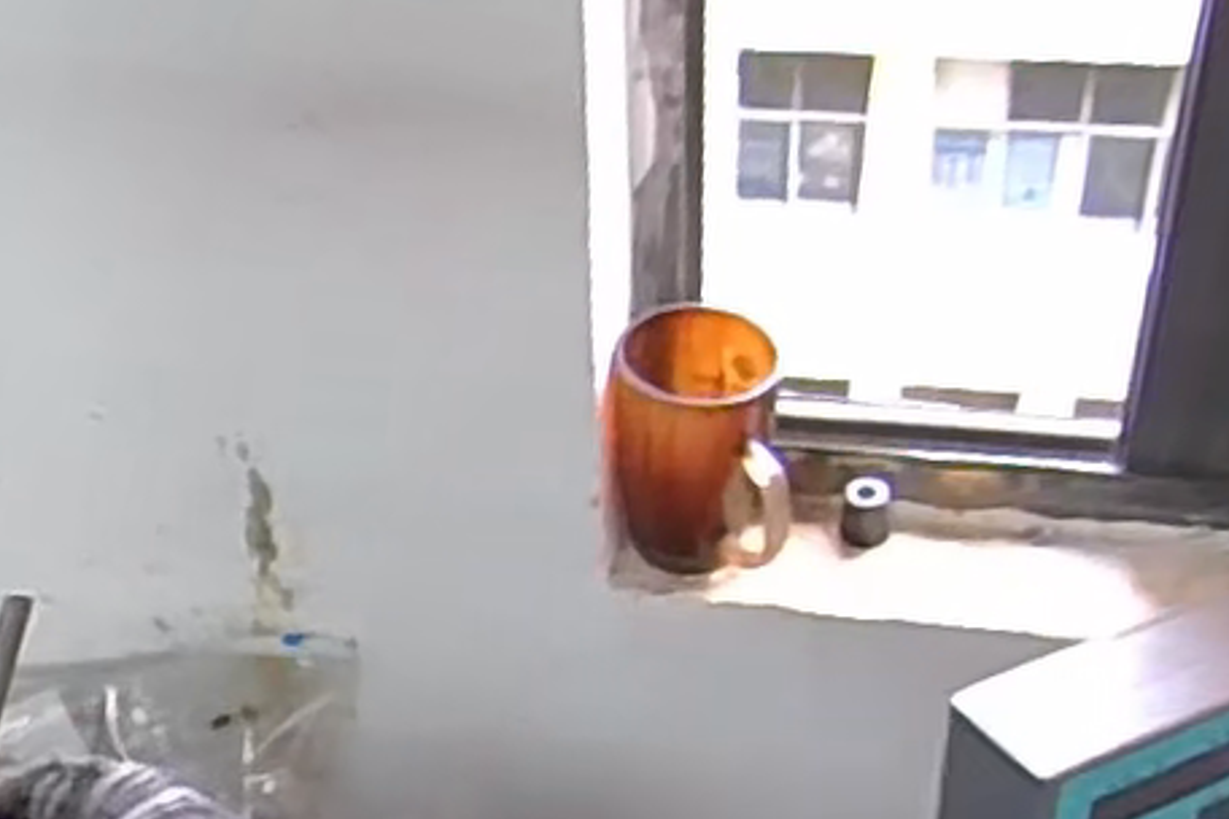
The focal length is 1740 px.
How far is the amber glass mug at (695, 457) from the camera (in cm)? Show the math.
Opposite edges: (682, 304), (703, 578)
Physical size ≈ 13.4 cm
Apparent size = √((703 − 682)² + (578 − 304)²) = 275 px
Depth = focal length × physical size / apparent size = 1740 × 13.4 / 275 = 84.8 cm
